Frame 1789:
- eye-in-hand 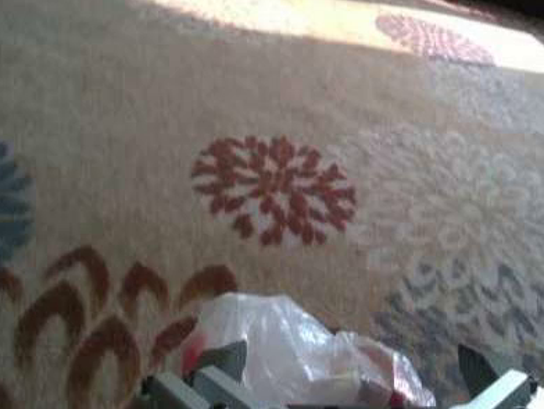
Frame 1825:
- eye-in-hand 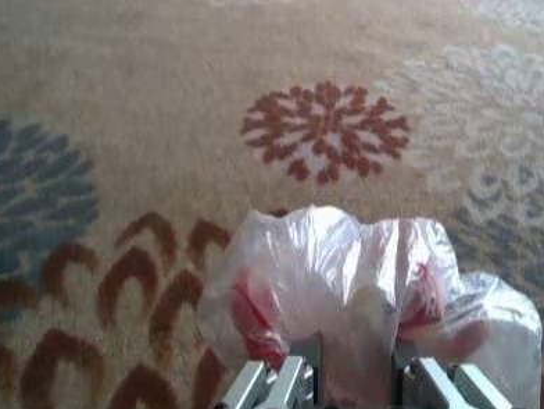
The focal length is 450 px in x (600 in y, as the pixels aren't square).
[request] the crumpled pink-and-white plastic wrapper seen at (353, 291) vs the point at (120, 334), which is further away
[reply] Probably the point at (120, 334).
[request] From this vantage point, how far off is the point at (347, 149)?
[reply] It's 506 mm away.
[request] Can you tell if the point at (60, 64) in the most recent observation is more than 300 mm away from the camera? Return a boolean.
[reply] true
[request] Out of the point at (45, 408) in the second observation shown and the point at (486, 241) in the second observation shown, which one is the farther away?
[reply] My answer is the point at (486, 241) in the second observation shown.
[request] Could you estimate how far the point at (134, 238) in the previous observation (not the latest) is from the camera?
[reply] Around 459 mm.
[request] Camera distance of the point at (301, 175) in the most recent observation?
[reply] 474 mm, roughly.
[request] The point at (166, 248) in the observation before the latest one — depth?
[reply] Maybe 453 mm.
